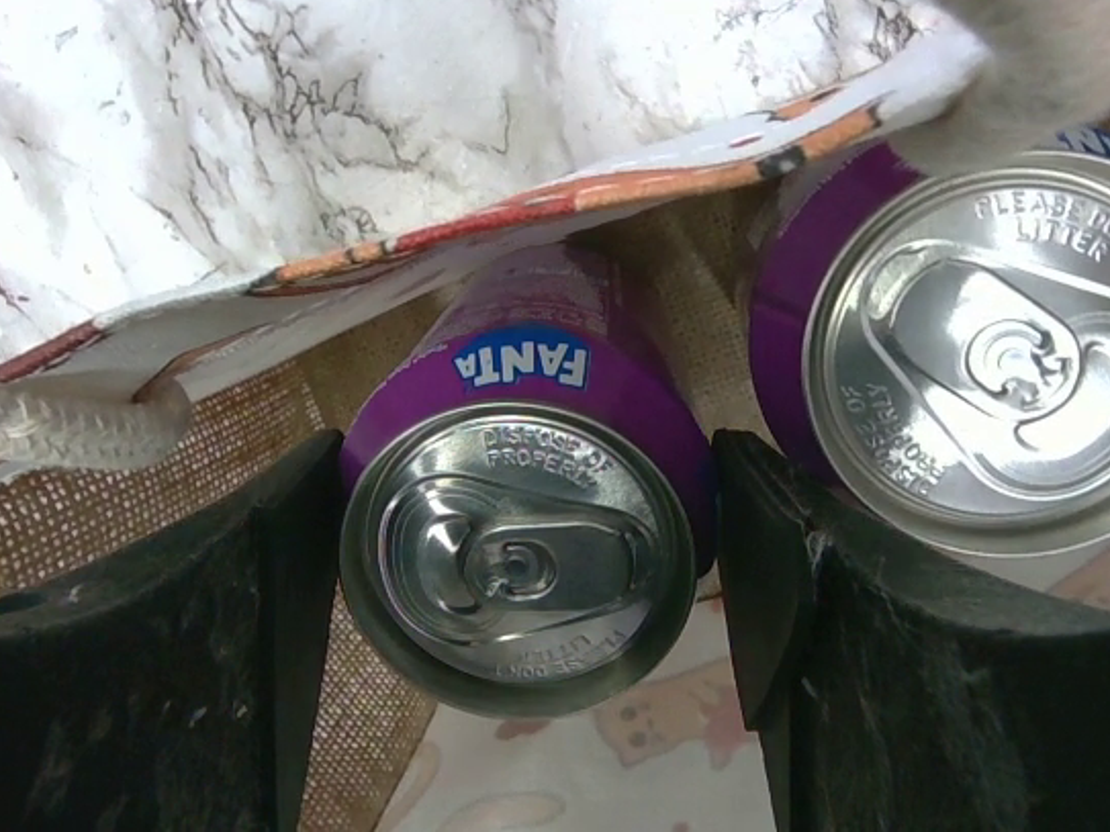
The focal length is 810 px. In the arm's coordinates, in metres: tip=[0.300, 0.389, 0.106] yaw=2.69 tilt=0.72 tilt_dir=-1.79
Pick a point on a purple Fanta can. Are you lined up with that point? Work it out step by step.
Purple Fanta can: pixel (520, 557)
Where the gripper would land, going straight down: (533, 443)
Gap right in the image ≈ 0.007 m
Gap up in the image ≈ -0.005 m
Image right, in the arm's axes = (cos(yaw), sin(yaw)) = (cos(2.69), sin(2.69)) = (-0.900, 0.436)
Image up, in the arm's axes = (-sin(yaw), cos(yaw)) = (-0.436, -0.900)
Move = gap right × image right + gap up × image up = 0.007 × (-0.900, 0.436) + (-0.005) × (-0.436, -0.900) = (-0.004, 0.008) m
Goal = tip + move = (0.300, 0.389) + (-0.004, 0.008) = (0.296, 0.397) m
Length of the move = √((-0.004)² + 0.008²) = 0.009 m
Lined up (within 0.02 m)? 0.009 < 0.02, so yes
